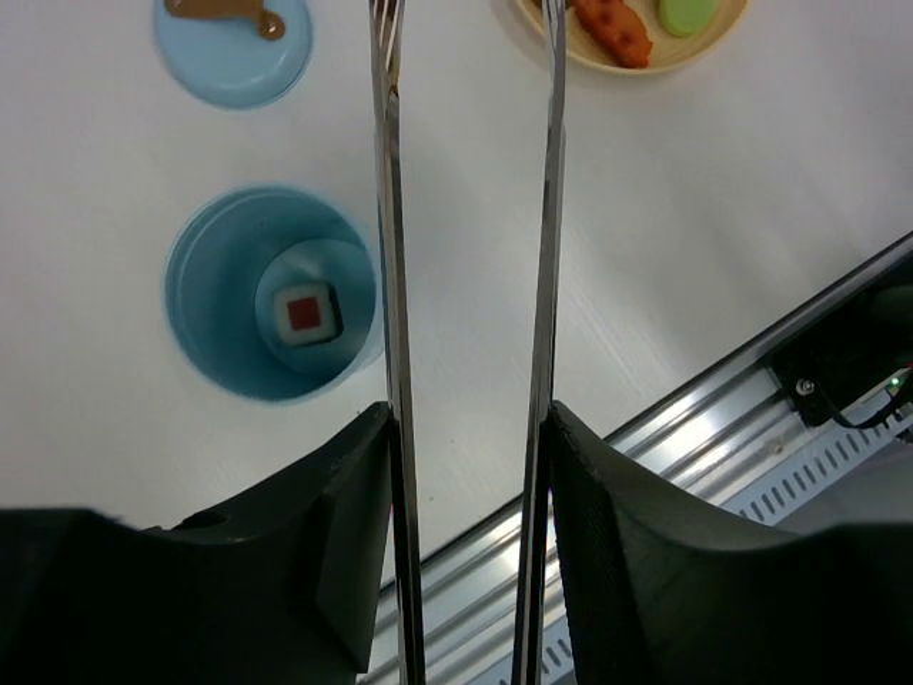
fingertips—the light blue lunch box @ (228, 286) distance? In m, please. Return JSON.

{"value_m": 0.254}

